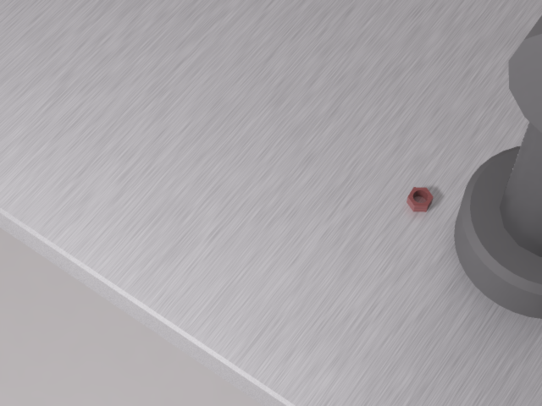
farther object (pixel (479,277) | pixel (22,4)): pixel (22,4)
distance camera to the nut at (423,194): 23.9 inches
camera-to-pixel (510,138) distance: 24.8 inches
distance from camera to pixel (379,150): 24.7 inches
pixel (526,160) z distance from camera: 20.0 inches
pixel (479,277) to the nut at (423,194) straight line: 2.6 inches
pixel (462,222) camera depth: 22.2 inches
pixel (486,9) depth (from camera): 26.9 inches
